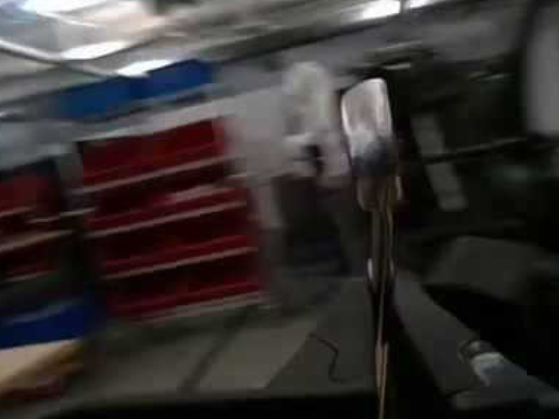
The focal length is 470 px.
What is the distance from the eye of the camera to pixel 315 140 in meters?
2.537

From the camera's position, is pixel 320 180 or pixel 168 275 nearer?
pixel 320 180

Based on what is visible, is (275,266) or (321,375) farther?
(275,266)

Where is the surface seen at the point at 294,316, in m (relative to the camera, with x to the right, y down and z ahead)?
(0.114, 0.780, 3.457)

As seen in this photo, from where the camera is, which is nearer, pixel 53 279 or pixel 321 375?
pixel 321 375

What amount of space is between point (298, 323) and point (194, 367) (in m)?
0.744

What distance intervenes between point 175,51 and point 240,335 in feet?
8.487

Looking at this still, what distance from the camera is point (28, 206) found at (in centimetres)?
380.7

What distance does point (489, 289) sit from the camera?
18.3 cm

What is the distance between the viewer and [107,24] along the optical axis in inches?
174.82

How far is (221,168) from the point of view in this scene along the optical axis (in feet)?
11.330

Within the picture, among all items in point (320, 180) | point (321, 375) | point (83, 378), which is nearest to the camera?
point (321, 375)

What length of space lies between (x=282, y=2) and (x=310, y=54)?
49.9cm

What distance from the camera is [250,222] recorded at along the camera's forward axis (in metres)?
3.441

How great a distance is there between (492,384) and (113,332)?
152.99 inches

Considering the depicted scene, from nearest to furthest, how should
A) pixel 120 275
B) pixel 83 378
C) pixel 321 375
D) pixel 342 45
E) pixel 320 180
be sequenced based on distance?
pixel 321 375 < pixel 320 180 < pixel 83 378 < pixel 120 275 < pixel 342 45

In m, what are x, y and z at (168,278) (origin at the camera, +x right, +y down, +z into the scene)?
(-0.797, 0.504, 3.576)

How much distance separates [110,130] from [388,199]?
12.532 feet

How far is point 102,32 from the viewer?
4.460 meters

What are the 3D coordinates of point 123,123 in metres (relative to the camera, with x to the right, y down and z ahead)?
(-1.126, -0.628, 3.648)

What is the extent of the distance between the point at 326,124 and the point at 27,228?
255.0cm

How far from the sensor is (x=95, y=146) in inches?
142.29

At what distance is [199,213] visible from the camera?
3459 millimetres
